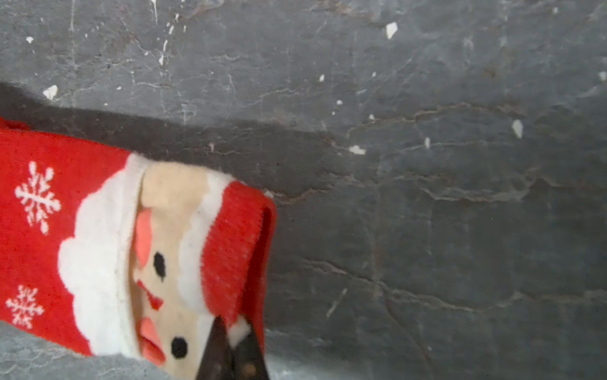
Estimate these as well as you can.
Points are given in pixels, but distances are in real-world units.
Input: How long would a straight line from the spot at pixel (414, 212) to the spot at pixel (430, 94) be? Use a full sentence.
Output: As the crow flies, the spot at pixel (414, 212) to the spot at pixel (430, 94) is 4.5 cm.
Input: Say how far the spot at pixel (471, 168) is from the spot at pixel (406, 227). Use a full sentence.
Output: A string stretched from the spot at pixel (471, 168) to the spot at pixel (406, 227) would measure 3.3 cm.
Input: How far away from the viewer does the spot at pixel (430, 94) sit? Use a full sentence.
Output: The spot at pixel (430, 94) appears at a camera distance of 13.2 cm.
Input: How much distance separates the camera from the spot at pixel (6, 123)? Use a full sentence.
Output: The distance from the camera to the spot at pixel (6, 123) comes out to 11.7 cm.
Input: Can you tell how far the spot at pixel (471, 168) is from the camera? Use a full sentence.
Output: The depth of the spot at pixel (471, 168) is 13.5 cm.
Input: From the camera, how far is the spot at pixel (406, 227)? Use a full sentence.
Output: From where the picture was taken, the spot at pixel (406, 227) is about 13.5 cm away.
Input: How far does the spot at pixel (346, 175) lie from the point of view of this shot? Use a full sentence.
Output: From where the picture was taken, the spot at pixel (346, 175) is about 13.2 cm away.
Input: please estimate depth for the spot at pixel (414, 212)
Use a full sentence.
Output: The distance from the camera to the spot at pixel (414, 212) comes out to 13.5 cm.
